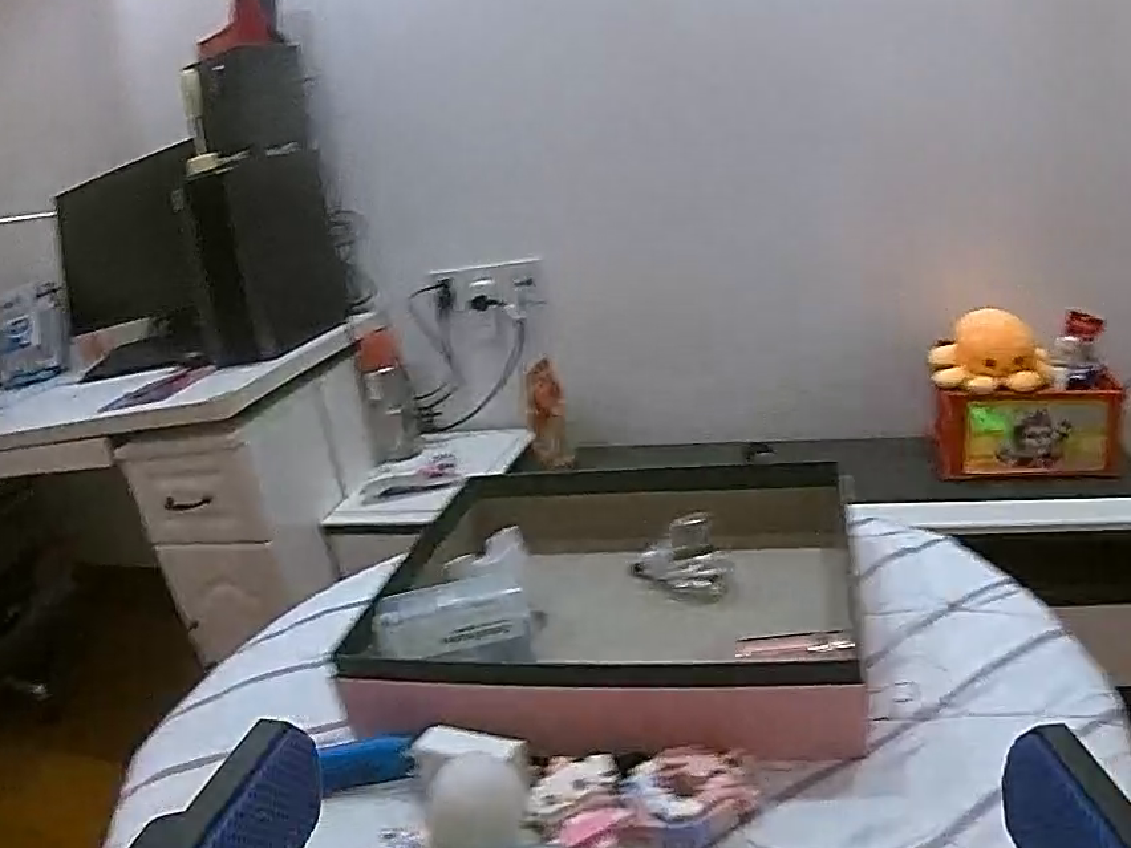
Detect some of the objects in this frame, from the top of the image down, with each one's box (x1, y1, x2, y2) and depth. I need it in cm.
black computer monitor: [54, 139, 200, 378]; 146.3 cm
orange octopus plush: [928, 307, 1057, 394]; 123.9 cm
large pink black box: [333, 463, 867, 760]; 36.7 cm
blue cylindrical object: [317, 734, 414, 796]; 38.9 cm

